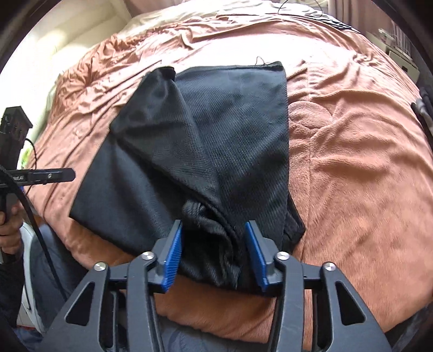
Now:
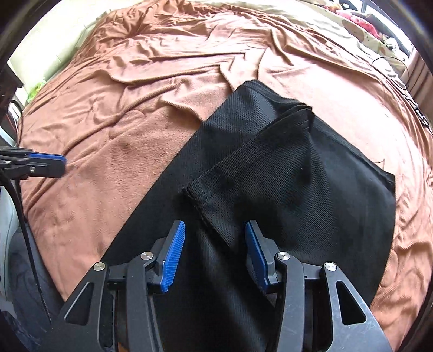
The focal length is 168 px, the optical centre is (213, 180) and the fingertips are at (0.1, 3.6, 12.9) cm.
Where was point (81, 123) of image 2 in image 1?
[71, 145]
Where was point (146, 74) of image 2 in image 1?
[102, 101]
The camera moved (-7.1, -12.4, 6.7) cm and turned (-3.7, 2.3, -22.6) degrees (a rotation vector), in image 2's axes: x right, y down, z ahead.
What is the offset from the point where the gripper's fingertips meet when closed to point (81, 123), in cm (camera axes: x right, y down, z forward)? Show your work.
Same point in image 1: (71, 145)
Lens distortion: too large to triangulate
Depth by eye ≈ 15.7 cm
Right of the camera ≈ -17.3 cm
Down from the camera ≈ -7.4 cm
From the fingertips = (right, down, depth) - fingertips = (-17.3, -7.4, 15.7) - (0.1, 3.6, 12.9) = (-17.4, -11.0, 2.8) cm
Would closing now pinch that exact spot? no
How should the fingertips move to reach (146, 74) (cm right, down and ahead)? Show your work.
Same point in image 1: (102, 101)
Lens distortion: too large to triangulate
Depth by eye ≈ 19.5 cm
Right of the camera ≈ -9.9 cm
Down from the camera ≈ -15.7 cm
From the fingertips = (right, down, depth) - fingertips = (-9.9, -15.7, 19.5) - (0.1, 3.6, 12.9) = (-10.0, -19.3, 6.6) cm
Would closing now pinch that exact spot? no
